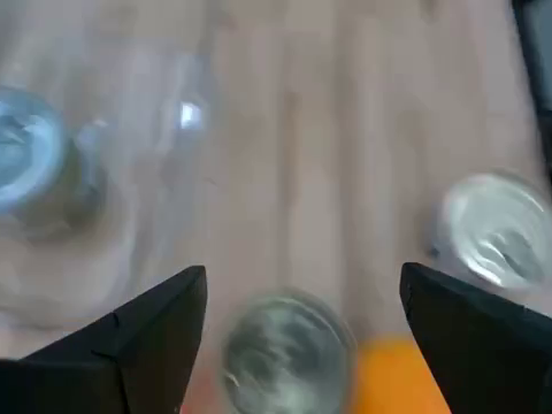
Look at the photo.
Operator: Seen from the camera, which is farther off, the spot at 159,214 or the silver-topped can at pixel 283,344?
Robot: the spot at 159,214
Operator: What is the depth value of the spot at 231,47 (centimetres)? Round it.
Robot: 34cm
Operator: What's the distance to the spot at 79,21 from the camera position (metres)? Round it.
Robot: 0.33m
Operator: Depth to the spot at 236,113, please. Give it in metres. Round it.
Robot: 0.32m
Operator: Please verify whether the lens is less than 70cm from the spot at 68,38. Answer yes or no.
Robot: yes
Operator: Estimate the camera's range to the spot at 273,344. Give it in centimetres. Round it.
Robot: 23cm
